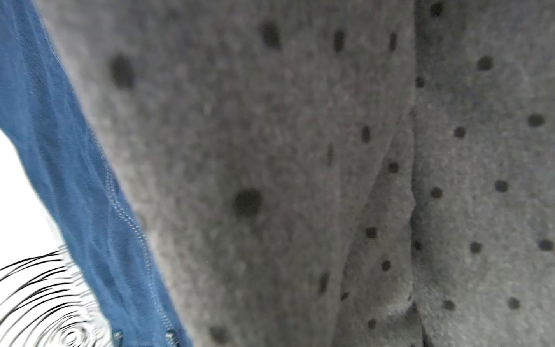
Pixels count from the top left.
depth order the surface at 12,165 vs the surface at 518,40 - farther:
The surface at 12,165.
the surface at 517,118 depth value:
8.2 cm.
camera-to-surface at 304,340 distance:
6.0 cm.
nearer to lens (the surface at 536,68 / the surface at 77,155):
The surface at 536,68.
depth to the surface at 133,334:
29.8 cm.
